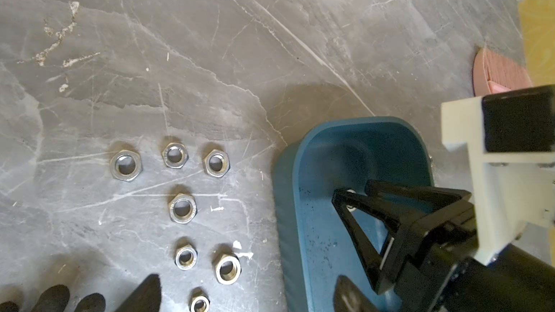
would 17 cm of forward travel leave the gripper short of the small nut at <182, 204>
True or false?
false
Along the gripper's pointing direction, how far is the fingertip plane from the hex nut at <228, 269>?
9.7 cm along the approach axis.
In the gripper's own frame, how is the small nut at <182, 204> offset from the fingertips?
You'd move 5.6 cm left, 5.4 cm down and 11.8 cm forward.
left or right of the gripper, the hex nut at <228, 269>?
I'd say left.
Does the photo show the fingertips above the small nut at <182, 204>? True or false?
False.
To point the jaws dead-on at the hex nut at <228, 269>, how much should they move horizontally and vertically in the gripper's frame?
Aligning the claw with the hex nut at <228, 269> in the tool frame takes 1.4 cm left and 11.0 cm down.
